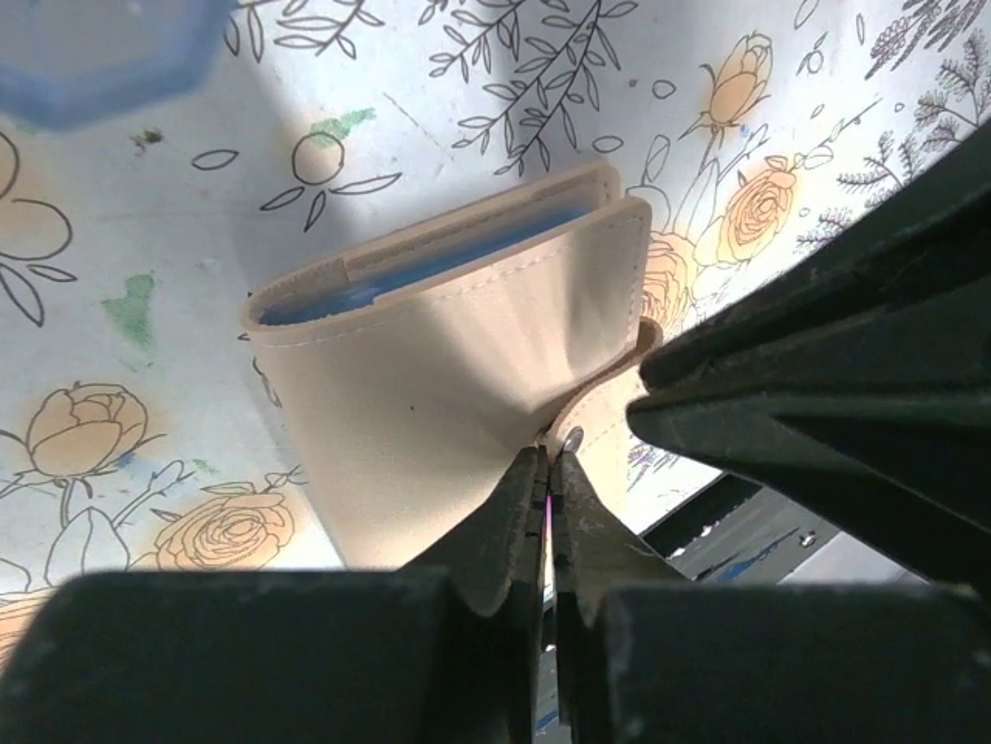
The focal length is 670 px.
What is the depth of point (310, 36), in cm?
9.2
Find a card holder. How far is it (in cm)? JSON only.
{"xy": [438, 357], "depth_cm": 12.0}
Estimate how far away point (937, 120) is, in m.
0.196
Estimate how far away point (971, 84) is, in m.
0.195
